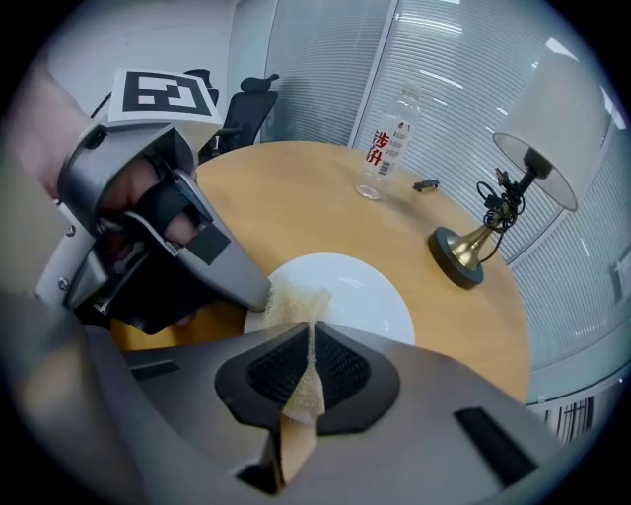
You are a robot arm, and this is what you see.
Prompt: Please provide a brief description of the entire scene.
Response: A round wooden table holds a white plate, a clear bottle with red lettering, and a lamp with a pale shade. In the foreground, a gripper holds a pale, beige piece of material over the plate, while a hand operates a second grey device on the left. Dark office chairs and glass panels with blinds are visible in the background.

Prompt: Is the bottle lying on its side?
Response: No, it is upright.

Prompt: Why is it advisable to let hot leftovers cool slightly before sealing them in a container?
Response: Allowing steam to escape reduces the condensation that would otherwise make the food soggy.

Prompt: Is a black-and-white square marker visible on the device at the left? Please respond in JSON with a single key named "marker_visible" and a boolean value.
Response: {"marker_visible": true}

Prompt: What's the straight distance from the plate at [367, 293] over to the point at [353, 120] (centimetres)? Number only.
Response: 99.9

